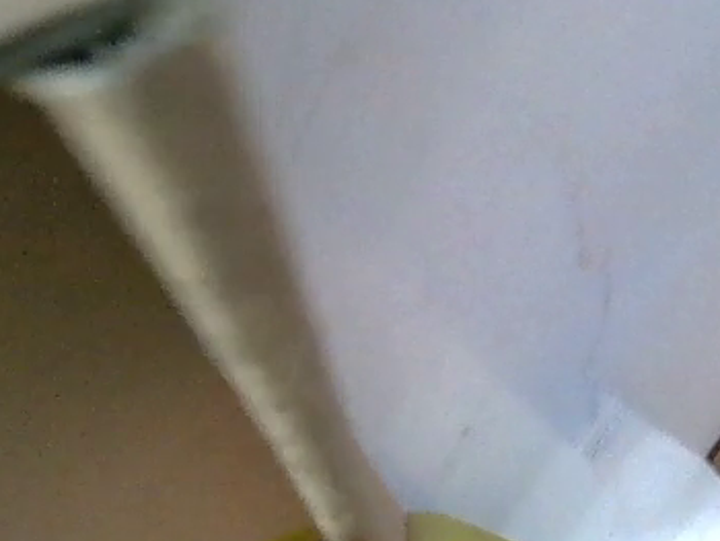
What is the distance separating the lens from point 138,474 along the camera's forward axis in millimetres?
116

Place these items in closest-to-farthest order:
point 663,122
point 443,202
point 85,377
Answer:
point 85,377 → point 443,202 → point 663,122

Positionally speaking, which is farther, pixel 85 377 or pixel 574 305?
pixel 574 305

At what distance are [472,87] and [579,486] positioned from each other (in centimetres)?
15.4

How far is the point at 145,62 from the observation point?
7.6cm

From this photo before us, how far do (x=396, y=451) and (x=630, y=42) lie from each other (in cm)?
8.6

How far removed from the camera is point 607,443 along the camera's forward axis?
223 millimetres

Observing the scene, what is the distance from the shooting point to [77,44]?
0.067 m

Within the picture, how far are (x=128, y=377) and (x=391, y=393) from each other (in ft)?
0.179

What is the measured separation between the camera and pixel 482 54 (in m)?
0.109

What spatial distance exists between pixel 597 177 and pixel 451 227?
0.034 m

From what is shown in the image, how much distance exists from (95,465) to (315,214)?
0.045m

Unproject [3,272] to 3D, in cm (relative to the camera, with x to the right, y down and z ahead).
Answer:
(-3.7, 0.0, 8.5)

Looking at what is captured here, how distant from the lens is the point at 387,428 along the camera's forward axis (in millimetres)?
151

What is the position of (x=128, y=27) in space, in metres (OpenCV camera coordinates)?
(-0.021, -0.022, 0.072)

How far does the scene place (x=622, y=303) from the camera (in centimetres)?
17.9

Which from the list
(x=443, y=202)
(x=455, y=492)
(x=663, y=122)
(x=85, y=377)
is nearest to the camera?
(x=85, y=377)

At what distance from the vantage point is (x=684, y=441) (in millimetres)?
265

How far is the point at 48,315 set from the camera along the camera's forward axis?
0.091 metres

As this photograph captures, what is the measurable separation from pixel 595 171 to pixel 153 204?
0.290ft

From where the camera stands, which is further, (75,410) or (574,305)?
(574,305)

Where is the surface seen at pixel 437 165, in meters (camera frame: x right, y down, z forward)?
(0.011, -0.015, 0.117)
